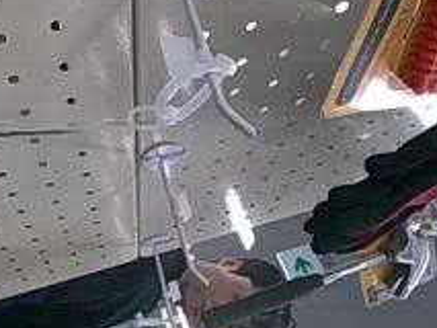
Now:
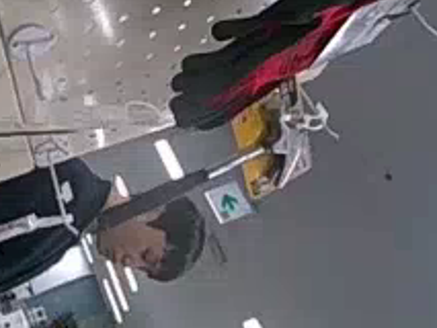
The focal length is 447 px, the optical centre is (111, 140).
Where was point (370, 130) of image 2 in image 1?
out of view
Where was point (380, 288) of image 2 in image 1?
out of view
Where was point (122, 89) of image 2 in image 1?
[238, 190]
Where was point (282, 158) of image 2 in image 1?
[406, 268]
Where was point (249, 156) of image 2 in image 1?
[368, 264]
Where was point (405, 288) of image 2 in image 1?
out of view
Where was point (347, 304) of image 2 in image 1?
out of view
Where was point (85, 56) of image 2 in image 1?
[210, 165]
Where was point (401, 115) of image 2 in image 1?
out of view
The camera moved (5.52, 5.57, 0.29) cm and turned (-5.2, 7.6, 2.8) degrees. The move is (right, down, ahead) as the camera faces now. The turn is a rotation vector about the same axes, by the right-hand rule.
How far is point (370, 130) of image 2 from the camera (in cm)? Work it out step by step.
Match in image 1: out of view, so can't triangulate
Depth by eye ≈ 176.3 cm
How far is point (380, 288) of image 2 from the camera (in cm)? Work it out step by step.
Match in image 1: out of view, so can't triangulate
Depth by eye ≈ 182.0 cm
